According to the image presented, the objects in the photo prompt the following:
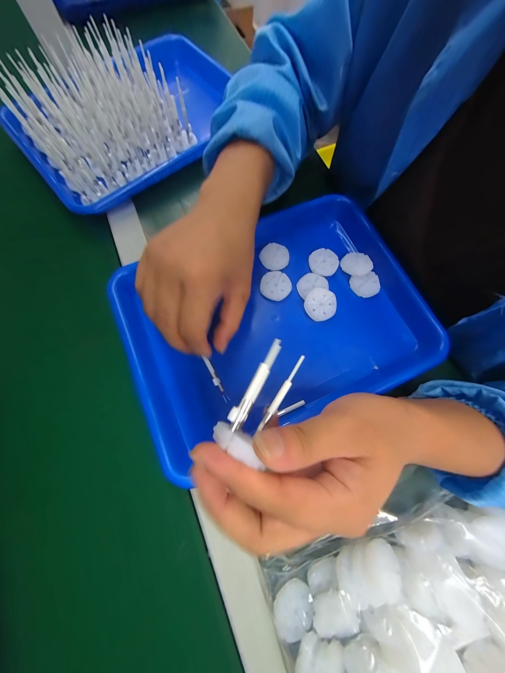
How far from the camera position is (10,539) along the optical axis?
19.96 inches

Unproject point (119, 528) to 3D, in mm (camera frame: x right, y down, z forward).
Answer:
(-337, 488, 571)

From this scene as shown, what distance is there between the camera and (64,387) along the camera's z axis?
67.7 centimetres

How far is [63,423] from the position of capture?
2.146ft

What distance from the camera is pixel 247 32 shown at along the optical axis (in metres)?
0.95

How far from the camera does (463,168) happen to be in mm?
202

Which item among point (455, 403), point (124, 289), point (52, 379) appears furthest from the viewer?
point (52, 379)

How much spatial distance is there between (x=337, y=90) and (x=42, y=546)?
3.209ft

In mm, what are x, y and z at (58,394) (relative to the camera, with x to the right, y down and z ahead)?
(-571, 171, 664)

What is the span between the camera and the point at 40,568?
1.618 ft

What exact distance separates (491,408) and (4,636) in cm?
84.5

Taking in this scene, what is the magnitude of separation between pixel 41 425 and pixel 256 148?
2.750 ft

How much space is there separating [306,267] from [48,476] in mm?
820

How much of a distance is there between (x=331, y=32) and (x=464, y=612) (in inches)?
19.94

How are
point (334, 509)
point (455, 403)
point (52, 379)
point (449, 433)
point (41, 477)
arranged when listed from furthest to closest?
point (52, 379), point (41, 477), point (455, 403), point (449, 433), point (334, 509)

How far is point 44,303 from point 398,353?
1.07m

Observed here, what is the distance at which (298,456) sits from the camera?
117 millimetres

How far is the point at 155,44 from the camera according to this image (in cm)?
37.1

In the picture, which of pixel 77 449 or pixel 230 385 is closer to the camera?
pixel 230 385

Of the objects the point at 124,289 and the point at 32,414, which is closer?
the point at 124,289

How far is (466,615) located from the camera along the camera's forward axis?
0.17 m

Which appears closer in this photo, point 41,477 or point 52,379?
point 41,477

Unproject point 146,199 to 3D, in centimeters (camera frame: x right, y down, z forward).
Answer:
(-15.9, -20.6, 33.8)
